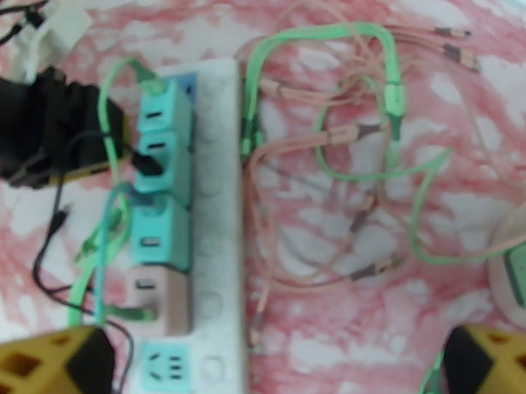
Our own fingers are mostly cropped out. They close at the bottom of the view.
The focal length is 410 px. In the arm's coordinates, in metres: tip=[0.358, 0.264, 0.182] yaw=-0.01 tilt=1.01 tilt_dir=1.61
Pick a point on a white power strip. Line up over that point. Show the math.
White power strip: at (189, 385)
Spot straight below the gripper: (305, 368)
Error right in the image ≈ -0.072 m
Error up in the image ≈ -0.014 m
Image right, in the arm's axes = (cos(yaw), sin(yaw)) = (cos(-0.01), sin(-0.01)) = (1.000, -0.010)
Image up, in the arm's axes = (-sin(yaw), cos(yaw)) = (0.010, 1.000)
Move = error right × image right + error up × image up = -0.072 × (1.000, -0.010) + (-0.014) × (0.010, 1.000) = (-0.072, -0.013) m
Goal = tip + move = (0.358, 0.264) + (-0.072, -0.013) = (0.286, 0.251) m
Distance to move = √((-0.072)² + (-0.013)²) = 0.073 m
Already lined up (within 0.02 m)? 0.073 ≥ 0.02, so no
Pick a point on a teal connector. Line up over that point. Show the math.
Teal connector: at (164, 145)
Spot straight below the gripper: (305, 368)
Error right in the image ≈ -0.080 m
Error up in the image ≈ 0.128 m
Image right, in the arm's axes = (cos(yaw), sin(yaw)) = (cos(-0.01), sin(-0.01)) = (1.000, -0.010)
Image up, in the arm's axes = (-sin(yaw), cos(yaw)) = (0.010, 1.000)
Move = error right × image right + error up × image up = -0.080 × (1.000, -0.010) + 0.128 × (0.010, 1.000) = (-0.079, 0.129) m
Goal = tip + move = (0.358, 0.264) + (-0.079, 0.129) = (0.279, 0.393) m
Distance to move = √((-0.079)² + 0.129²) = 0.151 m
Already lined up (within 0.02 m)? 0.151 ≥ 0.02, so no
